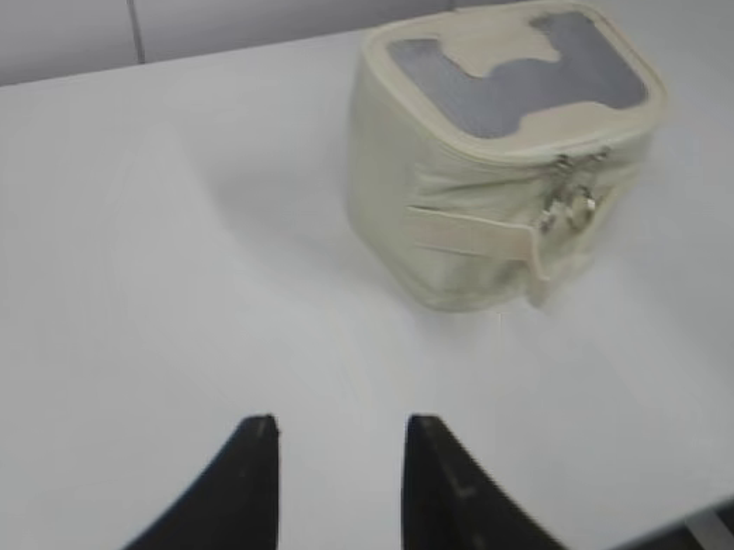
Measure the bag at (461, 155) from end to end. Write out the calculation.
True span ≈ 17.9 cm
Edge pixels: (350, 155), (644, 155)
Span in the image = 644 − 350 = 294 px
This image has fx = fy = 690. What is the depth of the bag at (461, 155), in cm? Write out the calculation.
Distance from the camera = focal length × true span ÷ span in the image = 690 × 17.9 ÷ 294 = 42.0 cm
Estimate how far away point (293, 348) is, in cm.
43.8
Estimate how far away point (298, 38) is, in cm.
75.7
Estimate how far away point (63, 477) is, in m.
0.371
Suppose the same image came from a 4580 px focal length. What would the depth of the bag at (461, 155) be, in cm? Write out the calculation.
Distance from the camera = focal length × true span ÷ span in the image = 4580 × 17.9 ÷ 294 = 278.9 cm
